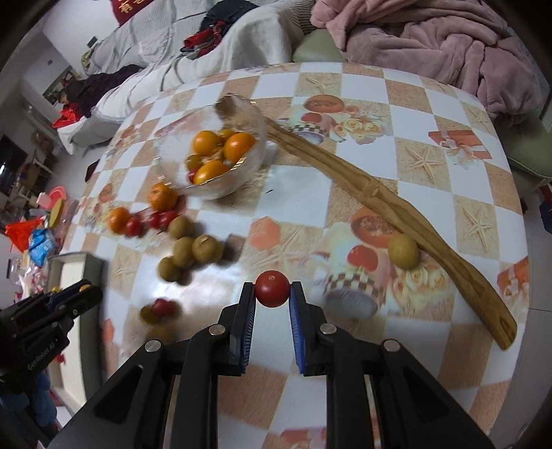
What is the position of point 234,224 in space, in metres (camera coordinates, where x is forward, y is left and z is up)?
(0.204, 0.036, 0.011)

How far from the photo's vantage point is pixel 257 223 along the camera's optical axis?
0.20 m

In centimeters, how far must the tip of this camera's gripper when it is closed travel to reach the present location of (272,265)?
5.2

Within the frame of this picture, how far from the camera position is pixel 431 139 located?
6.98 inches

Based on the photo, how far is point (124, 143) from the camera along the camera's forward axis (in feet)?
1.14

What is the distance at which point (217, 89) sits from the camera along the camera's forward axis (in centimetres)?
29.9

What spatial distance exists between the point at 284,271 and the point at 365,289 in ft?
0.23

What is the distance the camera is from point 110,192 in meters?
0.29

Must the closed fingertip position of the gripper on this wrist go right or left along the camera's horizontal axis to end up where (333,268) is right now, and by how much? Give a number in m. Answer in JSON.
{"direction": "right", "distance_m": 0.050}

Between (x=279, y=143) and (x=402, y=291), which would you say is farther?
(x=279, y=143)

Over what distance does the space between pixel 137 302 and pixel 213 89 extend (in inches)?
14.04

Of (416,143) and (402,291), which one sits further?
(416,143)

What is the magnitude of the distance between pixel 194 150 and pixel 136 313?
0.20 m

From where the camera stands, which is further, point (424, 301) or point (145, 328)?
point (145, 328)

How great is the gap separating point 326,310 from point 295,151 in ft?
0.51

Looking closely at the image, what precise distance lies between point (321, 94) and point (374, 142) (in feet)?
0.36

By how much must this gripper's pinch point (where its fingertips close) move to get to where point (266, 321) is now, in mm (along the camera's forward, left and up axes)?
(36, 5, -34)

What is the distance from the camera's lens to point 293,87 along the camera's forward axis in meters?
0.25

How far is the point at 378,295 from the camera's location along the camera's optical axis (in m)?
0.15

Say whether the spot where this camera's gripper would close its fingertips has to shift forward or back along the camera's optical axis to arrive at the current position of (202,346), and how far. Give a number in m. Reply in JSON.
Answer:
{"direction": "back", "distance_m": 0.069}

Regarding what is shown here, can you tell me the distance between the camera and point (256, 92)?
0.27 m

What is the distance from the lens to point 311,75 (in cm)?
25.1

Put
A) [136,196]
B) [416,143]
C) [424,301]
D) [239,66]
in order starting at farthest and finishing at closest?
[239,66] > [136,196] > [416,143] > [424,301]

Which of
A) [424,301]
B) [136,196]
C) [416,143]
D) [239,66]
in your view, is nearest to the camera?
[424,301]

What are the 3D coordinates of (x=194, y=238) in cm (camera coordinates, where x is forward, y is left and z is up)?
(19.4, 7.3, -0.3)

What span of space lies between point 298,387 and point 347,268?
4.19 inches

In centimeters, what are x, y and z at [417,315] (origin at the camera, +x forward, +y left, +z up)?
(13.4, -11.9, -6.4)
